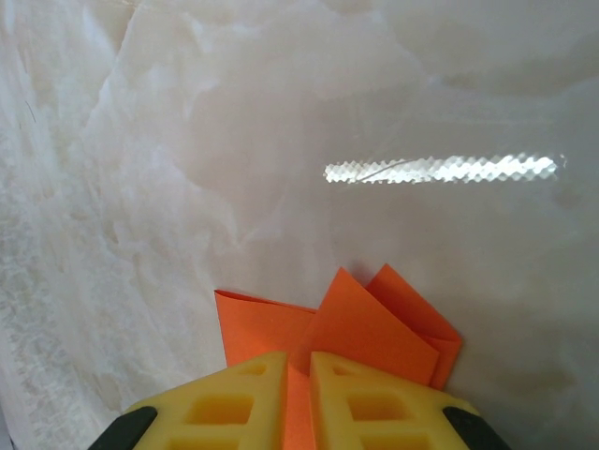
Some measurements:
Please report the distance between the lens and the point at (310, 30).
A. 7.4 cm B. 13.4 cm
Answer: A
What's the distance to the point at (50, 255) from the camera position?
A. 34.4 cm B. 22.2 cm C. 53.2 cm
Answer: B
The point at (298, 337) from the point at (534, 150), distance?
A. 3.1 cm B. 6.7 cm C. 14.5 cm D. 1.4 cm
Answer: B
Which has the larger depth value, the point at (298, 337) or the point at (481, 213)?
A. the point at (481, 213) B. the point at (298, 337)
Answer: B
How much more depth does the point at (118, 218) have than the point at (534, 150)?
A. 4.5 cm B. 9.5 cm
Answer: B
